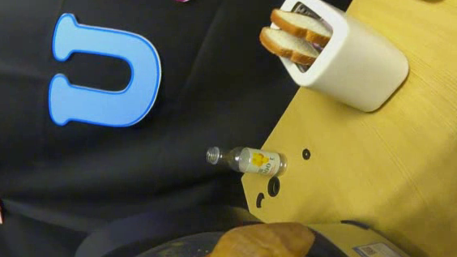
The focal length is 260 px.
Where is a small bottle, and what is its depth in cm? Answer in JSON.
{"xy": [242, 159], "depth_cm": 57.7}
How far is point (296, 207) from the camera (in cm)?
54.8
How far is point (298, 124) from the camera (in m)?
0.61
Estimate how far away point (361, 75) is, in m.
0.31
